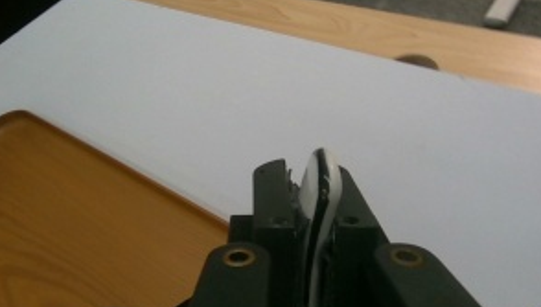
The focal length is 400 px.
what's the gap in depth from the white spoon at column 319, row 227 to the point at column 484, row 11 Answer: 1344 mm
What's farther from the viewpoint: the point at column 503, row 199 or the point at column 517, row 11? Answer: The point at column 517, row 11
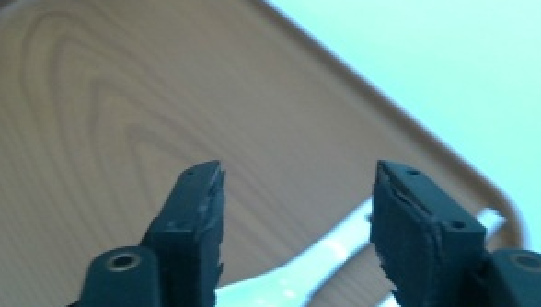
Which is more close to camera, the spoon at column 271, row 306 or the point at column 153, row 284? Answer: The point at column 153, row 284
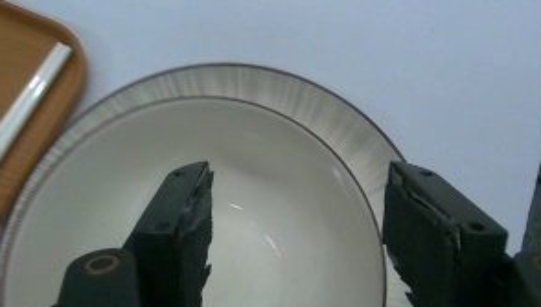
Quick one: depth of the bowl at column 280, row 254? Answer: 186 mm
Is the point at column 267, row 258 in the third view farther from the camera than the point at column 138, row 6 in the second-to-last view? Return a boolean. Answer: False
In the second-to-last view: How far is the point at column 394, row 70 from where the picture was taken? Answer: 258 mm
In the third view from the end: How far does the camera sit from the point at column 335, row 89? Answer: 380 mm
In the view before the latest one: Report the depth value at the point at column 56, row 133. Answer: 252 mm
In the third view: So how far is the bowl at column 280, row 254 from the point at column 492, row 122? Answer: 141 mm
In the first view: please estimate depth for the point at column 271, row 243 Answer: 78 mm
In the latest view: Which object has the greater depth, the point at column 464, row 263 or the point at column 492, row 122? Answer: The point at column 492, row 122
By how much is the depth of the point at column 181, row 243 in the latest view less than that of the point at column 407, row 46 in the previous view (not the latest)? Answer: 195 mm
